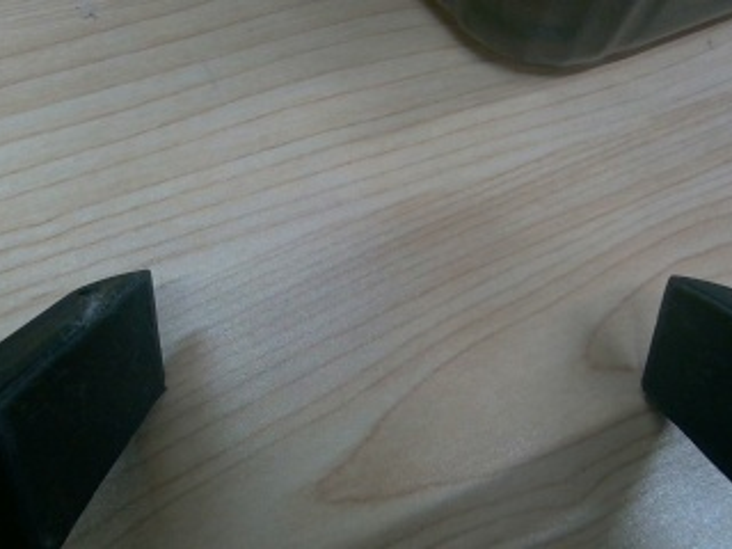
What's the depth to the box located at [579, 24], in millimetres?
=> ~126 millimetres
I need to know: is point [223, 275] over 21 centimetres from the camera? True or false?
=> false
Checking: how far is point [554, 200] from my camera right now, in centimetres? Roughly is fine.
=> ~12 centimetres
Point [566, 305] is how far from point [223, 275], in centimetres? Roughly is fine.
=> ~7 centimetres
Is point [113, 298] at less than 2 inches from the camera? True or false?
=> false
